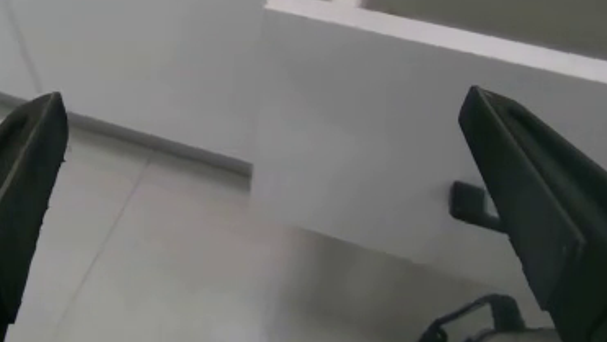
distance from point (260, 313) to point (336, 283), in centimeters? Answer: 11.9 centimeters or so.
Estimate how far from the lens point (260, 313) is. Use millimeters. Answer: Close to 767 millimeters.
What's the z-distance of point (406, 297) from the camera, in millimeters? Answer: About 805 millimeters from the camera.
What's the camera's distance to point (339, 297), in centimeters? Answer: 79.5 centimeters.
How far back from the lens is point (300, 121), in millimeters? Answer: 346 millimeters from the camera.
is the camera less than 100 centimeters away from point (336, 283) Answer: yes
